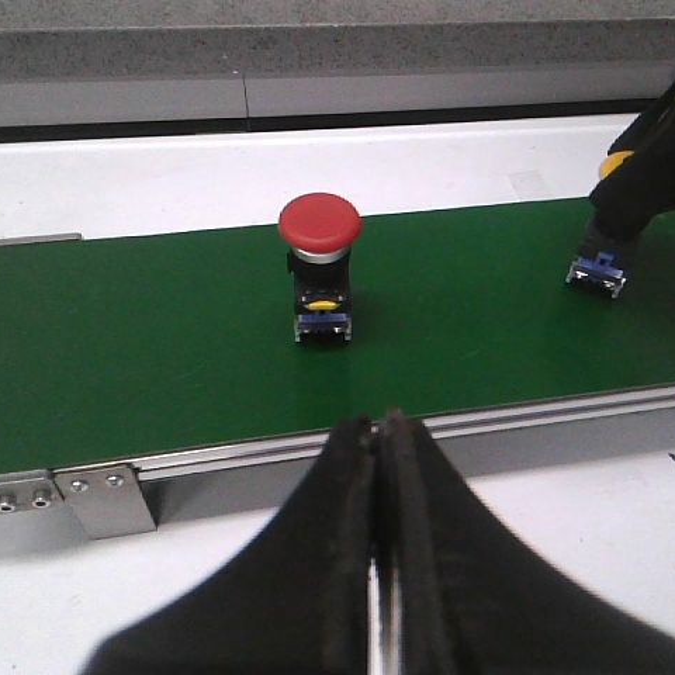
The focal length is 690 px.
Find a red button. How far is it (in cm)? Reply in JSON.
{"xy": [321, 224], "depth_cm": 30.3}
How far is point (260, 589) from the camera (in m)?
0.068
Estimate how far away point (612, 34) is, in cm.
56.3
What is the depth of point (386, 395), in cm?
33.9
